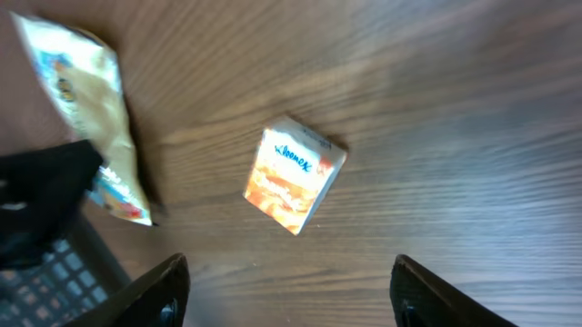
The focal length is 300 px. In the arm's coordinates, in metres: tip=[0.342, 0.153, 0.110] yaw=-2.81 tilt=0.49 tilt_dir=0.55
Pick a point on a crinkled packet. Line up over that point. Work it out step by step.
Crinkled packet: at (74, 59)
Spot straight below the gripper: (376, 132)
Offset right in the picture ~ -0.249 m
Offset up in the picture ~ 0.027 m
Picture right, in the arm's axes = (cos(yaw), sin(yaw)) = (cos(-2.81), sin(-2.81)) = (-0.946, -0.326)
Picture up, in the arm's axes = (-sin(yaw), cos(yaw)) = (0.326, -0.946)
Move = offset right * picture right + offset up * picture up = -0.249 * (-0.946, -0.326) + 0.027 * (0.326, -0.946) = (0.244, 0.056) m
New position = tip + move = (0.342, 0.153) + (0.244, 0.056) = (0.586, 0.209) m
Length of the move = sqrt(0.244**2 + 0.056**2) = 0.250 m
Lined up to begin with (within 0.02 m)? 0.250 >= 0.02, so no
